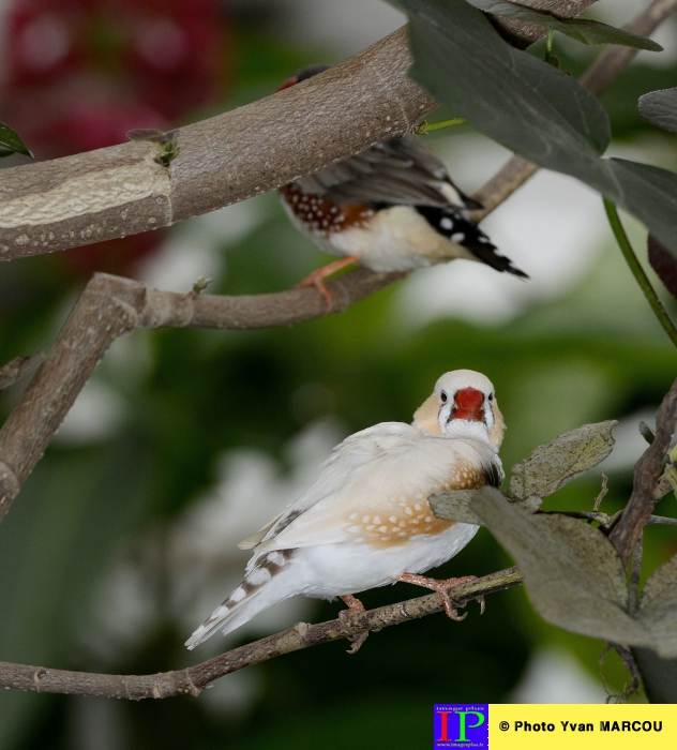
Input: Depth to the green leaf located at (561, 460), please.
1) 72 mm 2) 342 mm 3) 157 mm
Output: 2) 342 mm
